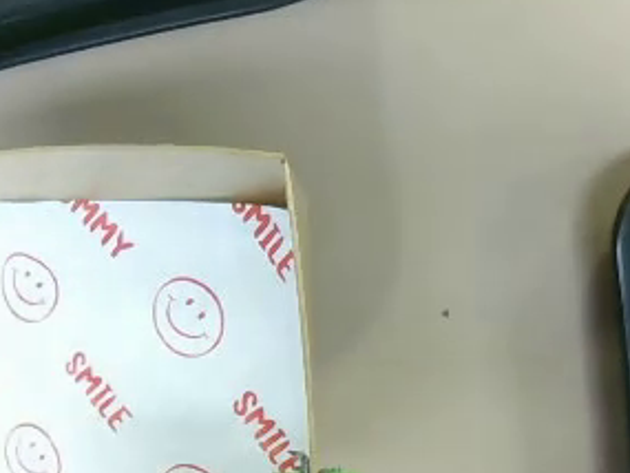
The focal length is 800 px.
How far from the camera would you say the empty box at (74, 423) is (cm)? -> 18.2 cm.
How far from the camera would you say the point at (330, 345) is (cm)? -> 30.8 cm.
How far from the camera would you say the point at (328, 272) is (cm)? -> 30.5 cm.
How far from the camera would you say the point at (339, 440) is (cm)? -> 31.1 cm.
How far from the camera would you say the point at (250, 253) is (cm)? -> 17.2 cm.
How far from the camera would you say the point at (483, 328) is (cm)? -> 30.4 cm.
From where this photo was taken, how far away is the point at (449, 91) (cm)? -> 29.7 cm.
